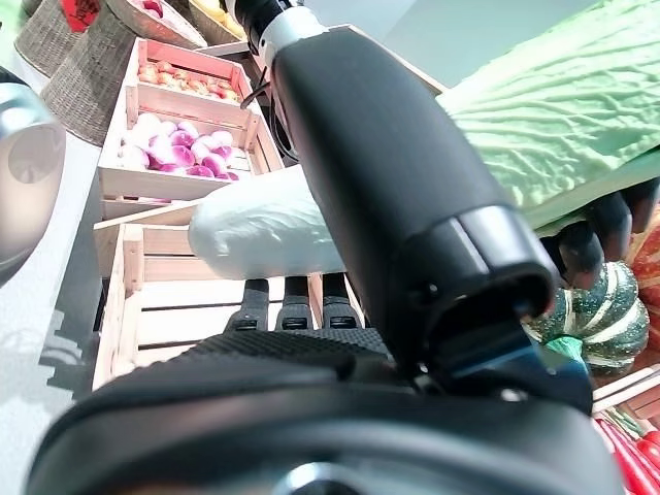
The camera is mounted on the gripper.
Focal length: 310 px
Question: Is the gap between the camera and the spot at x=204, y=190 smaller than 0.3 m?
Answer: No.

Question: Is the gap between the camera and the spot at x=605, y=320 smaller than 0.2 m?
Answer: No.

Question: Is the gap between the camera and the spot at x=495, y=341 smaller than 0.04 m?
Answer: No.

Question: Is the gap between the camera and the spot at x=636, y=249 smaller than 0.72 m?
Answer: Yes.

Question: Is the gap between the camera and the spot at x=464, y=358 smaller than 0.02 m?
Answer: No.

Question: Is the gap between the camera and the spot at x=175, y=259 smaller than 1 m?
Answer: Yes.

